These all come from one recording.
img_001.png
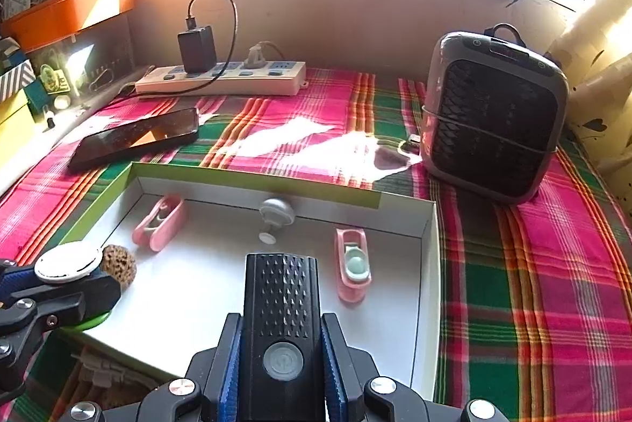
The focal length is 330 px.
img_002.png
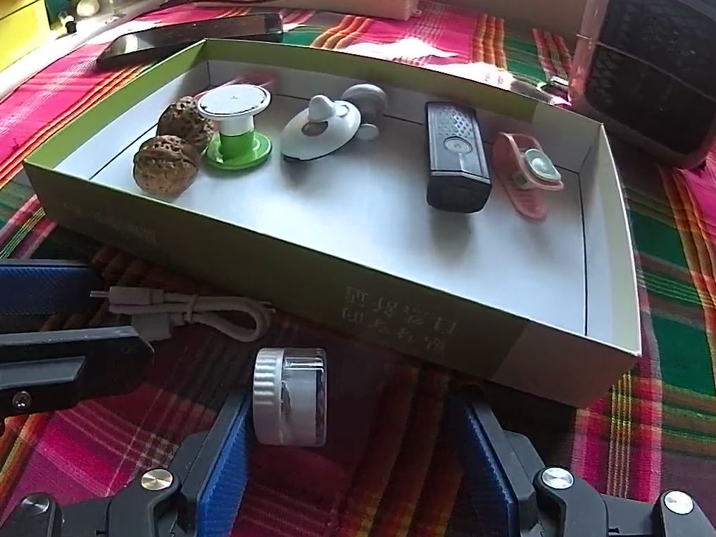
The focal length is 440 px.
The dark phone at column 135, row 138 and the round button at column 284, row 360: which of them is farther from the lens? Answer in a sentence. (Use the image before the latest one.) I'd go with the dark phone.
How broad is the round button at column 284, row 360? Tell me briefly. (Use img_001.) The round button at column 284, row 360: about 1.3 centimeters.
